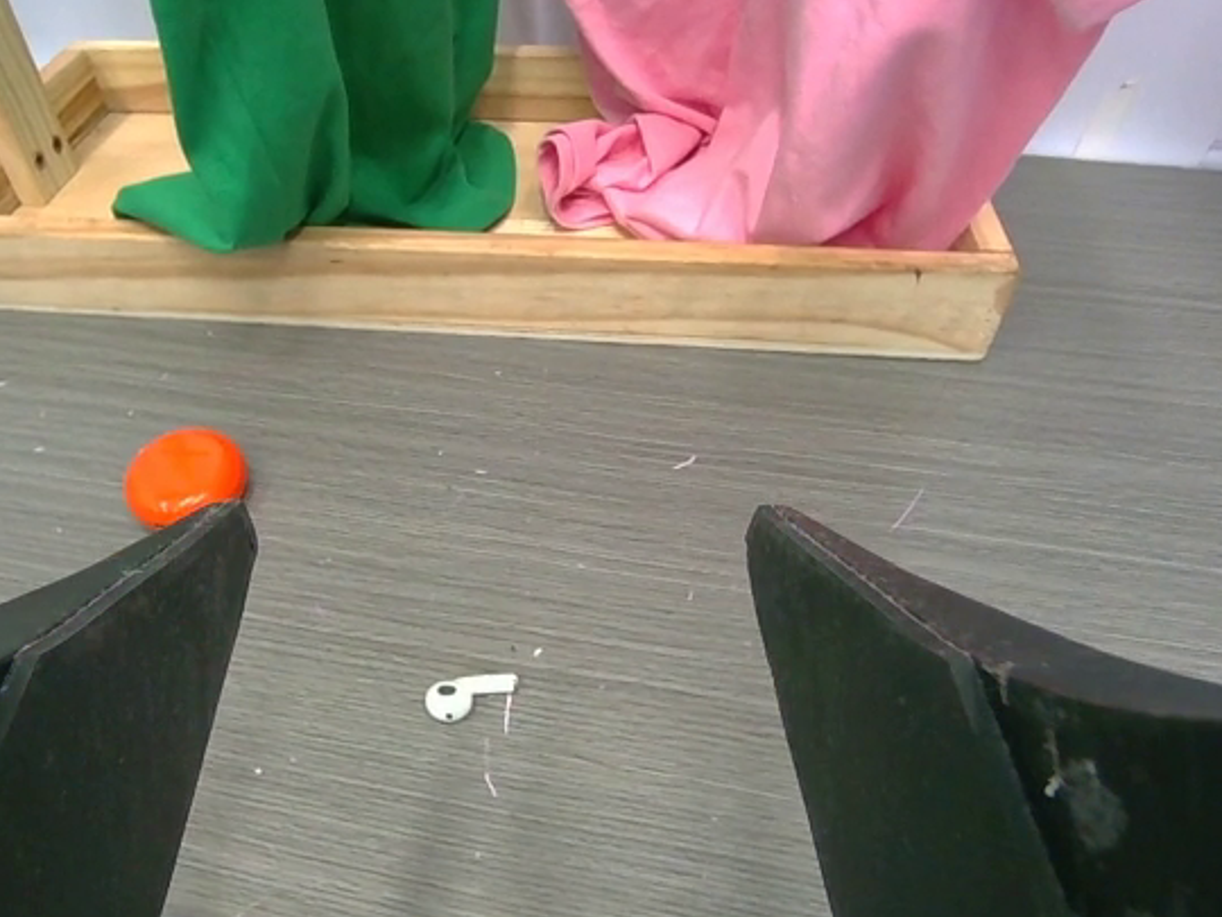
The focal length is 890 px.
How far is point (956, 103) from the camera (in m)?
0.34
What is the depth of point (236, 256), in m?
0.43
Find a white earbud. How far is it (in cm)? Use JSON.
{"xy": [446, 700], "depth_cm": 30.2}
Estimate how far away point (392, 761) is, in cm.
29.6
